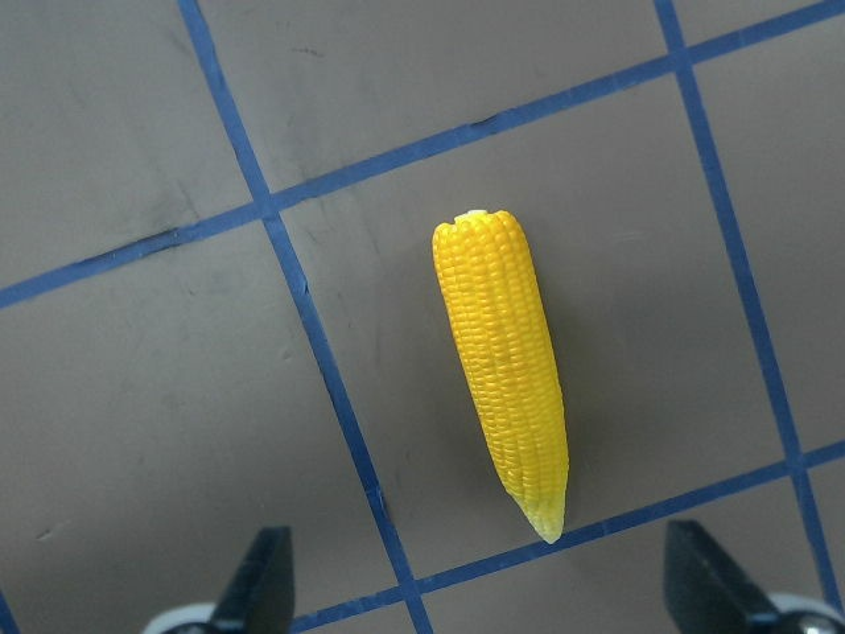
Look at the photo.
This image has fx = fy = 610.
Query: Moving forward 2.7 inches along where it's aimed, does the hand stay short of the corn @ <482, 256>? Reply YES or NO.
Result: YES.
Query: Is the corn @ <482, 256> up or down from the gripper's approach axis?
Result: Up.
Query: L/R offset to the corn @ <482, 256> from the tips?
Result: Right by 1.4 centimeters.
